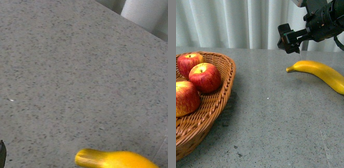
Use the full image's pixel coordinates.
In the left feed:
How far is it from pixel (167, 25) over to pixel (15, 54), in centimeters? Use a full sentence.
A string stretched from pixel (167, 25) to pixel (15, 54) would measure 22.2 cm.
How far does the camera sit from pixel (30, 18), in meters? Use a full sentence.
The range from the camera to pixel (30, 18) is 0.291 m.
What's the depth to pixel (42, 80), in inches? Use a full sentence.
Pixel (42, 80) appears at a camera distance of 9.5 in.
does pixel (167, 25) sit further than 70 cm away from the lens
No.
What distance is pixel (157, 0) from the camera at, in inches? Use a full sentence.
The camera is separated from pixel (157, 0) by 11.3 in.
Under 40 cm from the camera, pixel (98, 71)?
Yes.
